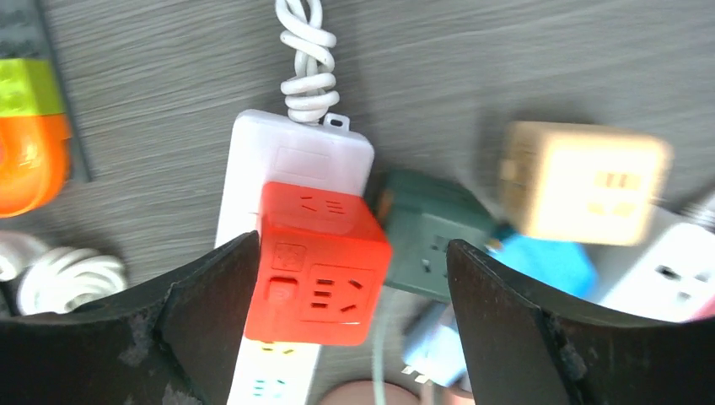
To slide the green cube socket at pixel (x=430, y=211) toward the white power strip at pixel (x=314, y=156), which way should I push it, right or left, from the camera's view?

Left

If the photo is flipped horizontally, on which side of the white power strip would the green cube socket appear: left or right?

Left

